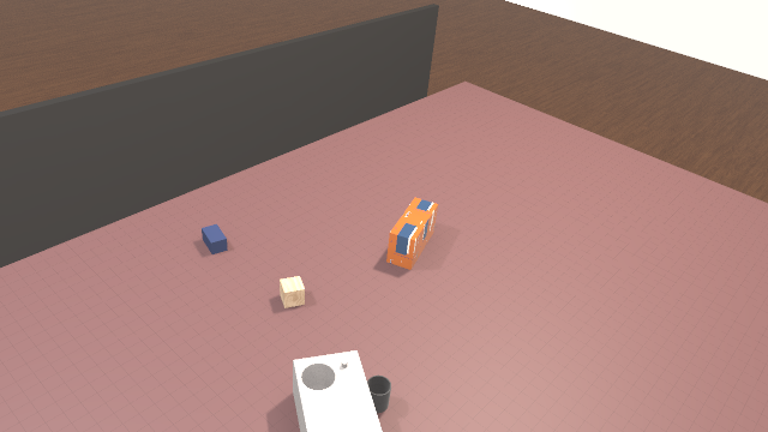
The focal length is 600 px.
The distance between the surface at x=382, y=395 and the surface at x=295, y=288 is 241 mm.
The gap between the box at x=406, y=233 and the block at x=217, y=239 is 279 mm.
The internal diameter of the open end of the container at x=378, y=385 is 30 mm.
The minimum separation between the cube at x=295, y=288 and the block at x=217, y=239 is 148 mm.
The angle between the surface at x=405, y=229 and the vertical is 89 deg.
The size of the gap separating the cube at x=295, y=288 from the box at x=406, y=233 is 168 mm.
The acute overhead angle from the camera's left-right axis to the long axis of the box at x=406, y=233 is 67 deg.
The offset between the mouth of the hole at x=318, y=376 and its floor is 43 mm.
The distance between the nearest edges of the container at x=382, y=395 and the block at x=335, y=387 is 5 mm.
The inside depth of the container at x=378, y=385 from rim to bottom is 35 mm.
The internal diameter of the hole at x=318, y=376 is 43 mm.
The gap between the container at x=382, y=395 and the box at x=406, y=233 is 273 mm.
